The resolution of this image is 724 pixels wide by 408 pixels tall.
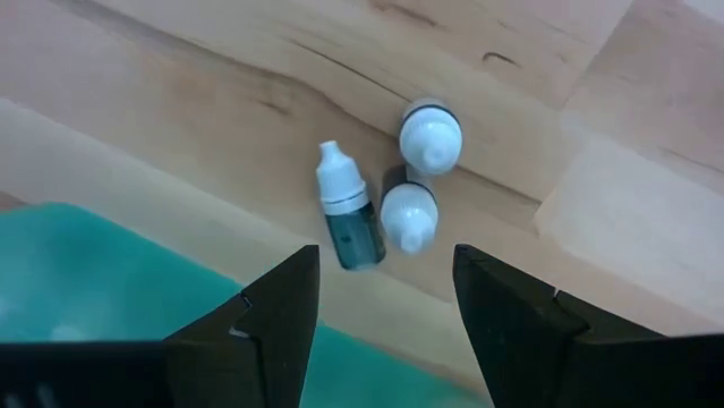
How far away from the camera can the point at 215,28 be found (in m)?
0.130

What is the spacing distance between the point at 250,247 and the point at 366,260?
55 mm

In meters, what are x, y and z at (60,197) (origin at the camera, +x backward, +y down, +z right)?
(-0.161, -0.003, -0.134)

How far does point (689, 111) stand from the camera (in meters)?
0.124

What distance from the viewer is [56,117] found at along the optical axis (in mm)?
147

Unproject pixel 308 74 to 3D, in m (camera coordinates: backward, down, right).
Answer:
(-0.132, -0.047, -0.019)

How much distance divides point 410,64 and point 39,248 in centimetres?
15.5

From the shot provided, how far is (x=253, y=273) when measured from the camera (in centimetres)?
16.4

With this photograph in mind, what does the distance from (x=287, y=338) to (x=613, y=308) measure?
147mm

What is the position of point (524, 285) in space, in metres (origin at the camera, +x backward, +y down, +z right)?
(-0.080, 0.018, 0.035)

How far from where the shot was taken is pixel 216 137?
0.144 metres

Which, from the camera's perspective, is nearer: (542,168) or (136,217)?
(542,168)

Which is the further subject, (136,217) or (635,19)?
(136,217)

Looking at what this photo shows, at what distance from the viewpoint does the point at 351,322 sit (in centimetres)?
16.9

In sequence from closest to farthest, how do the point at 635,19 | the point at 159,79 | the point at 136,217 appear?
the point at 635,19 < the point at 159,79 < the point at 136,217

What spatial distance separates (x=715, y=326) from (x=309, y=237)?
172mm

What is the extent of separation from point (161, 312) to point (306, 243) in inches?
2.69

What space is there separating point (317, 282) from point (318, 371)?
0.079 metres

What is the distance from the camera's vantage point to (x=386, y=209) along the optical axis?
0.112 metres

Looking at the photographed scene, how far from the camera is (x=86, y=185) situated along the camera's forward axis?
15.7 cm

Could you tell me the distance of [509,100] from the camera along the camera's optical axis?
129mm

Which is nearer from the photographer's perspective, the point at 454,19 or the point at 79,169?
the point at 454,19

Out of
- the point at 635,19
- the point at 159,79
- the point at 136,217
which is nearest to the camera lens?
the point at 635,19
